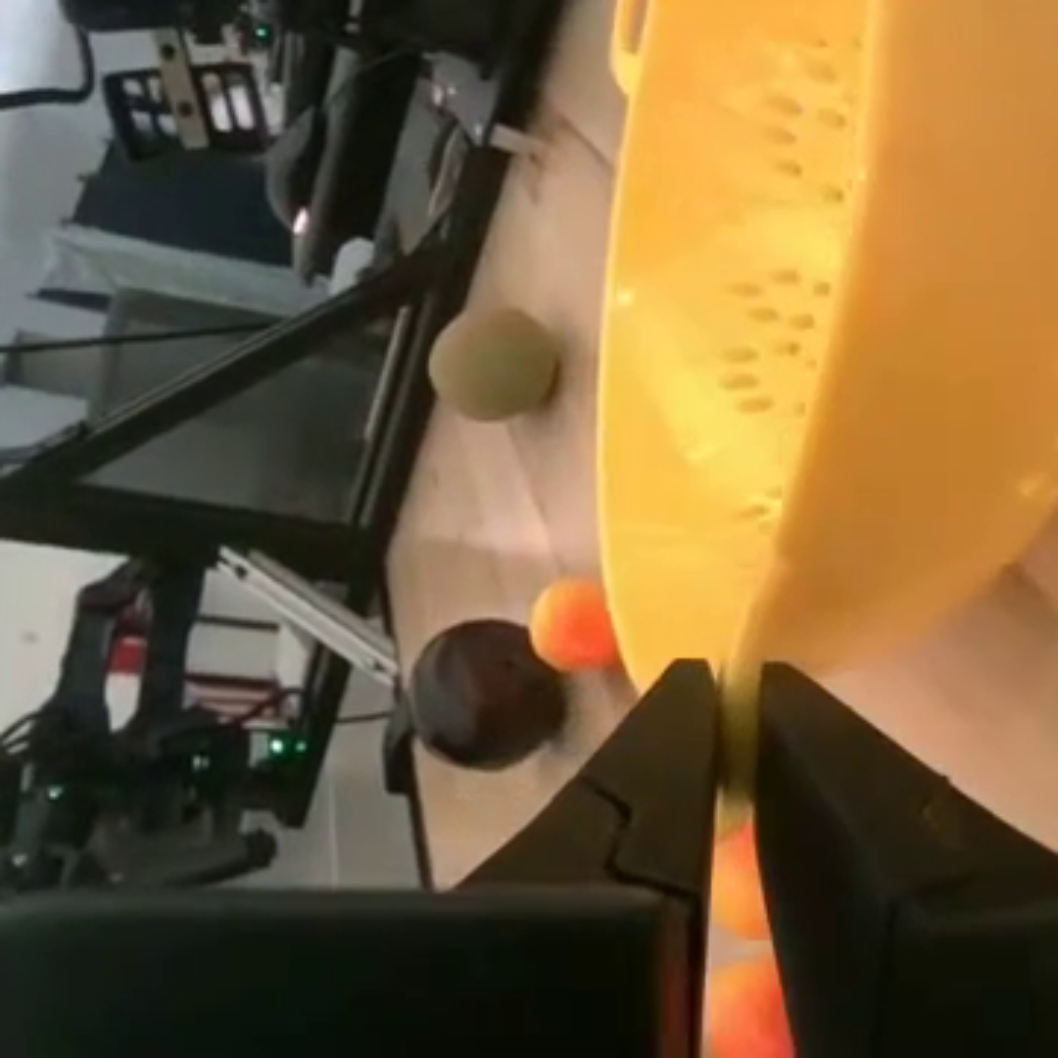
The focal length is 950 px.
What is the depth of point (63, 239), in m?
4.837
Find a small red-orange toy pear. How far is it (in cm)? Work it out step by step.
Pixel: (568, 627)
Edges: (563, 579), (578, 669)
Apparent span = sqrt((578 - 563)^2 + (669 - 579)^2) = 91 px
Physical span: about 3.1 cm
Depth = focal length * physical span / apparent span = 950 * 3.1 / 91 = 32.4 cm
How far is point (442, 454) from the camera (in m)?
0.588
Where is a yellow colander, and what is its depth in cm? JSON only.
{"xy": [894, 216], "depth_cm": 9.1}
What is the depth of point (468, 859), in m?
0.435
